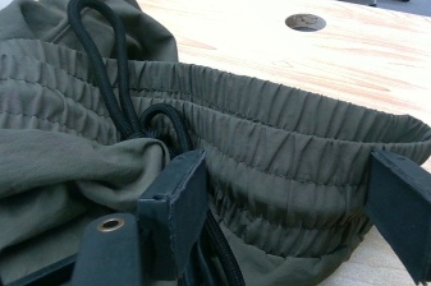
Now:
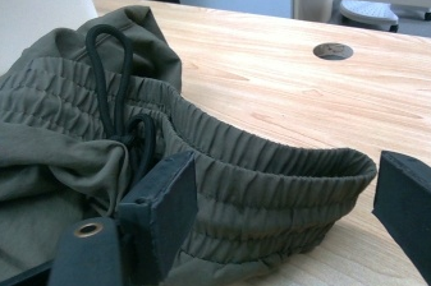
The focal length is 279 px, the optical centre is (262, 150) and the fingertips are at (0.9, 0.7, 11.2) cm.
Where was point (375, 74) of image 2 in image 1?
[346, 47]
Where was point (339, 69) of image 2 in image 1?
[311, 41]
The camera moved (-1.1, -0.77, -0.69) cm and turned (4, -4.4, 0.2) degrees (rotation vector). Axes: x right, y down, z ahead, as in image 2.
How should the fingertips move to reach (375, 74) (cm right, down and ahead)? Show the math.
Same point in image 1: (346, 47)
Lens distortion: small
With the camera's turn undone = (346, 47) rotated by (-4, 4.4, -0.2) degrees = (367, 66)
Shift in x = 367 - 375 = -8 px, too small to triangulate
Depth ~ 30.5 cm
Right of the camera = (x - centre x) * depth / focal length = (375 - 262) * 30.5 / 279 = 12.4 cm
Down from the camera = (y - centre y) * depth / focal length = (74 - 150) * 30.5 / 279 = -8.3 cm
From the fingertips = (right, down, depth) - fingertips = (12.4, -8.3, 30.5) - (0.9, 0.7, 11.2) = (11.5, -9.0, 19.3) cm
Between the fingers? no
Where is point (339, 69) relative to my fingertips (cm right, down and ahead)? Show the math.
Same point in image 1: (311, 41)
Lens distortion: small
With the camera's turn undone = (311, 41) rotated by (-4, 4.4, -0.2) degrees = (332, 61)
Shift in y = 61 - 69 = -8 px, too small to triangulate
Depth ~ 31.7 cm
Right of the camera = (x - centre x) * depth / focal length = (339 - 262) * 31.7 / 279 = 8.7 cm
Down from the camera = (y - centre y) * depth / focal length = (69 - 150) * 31.7 / 279 = -9.2 cm
From the fingertips = (right, down, depth) - fingertips = (8.7, -9.2, 31.7) - (0.9, 0.7, 11.2) = (7.8, -9.9, 20.5) cm
Between the fingers? no
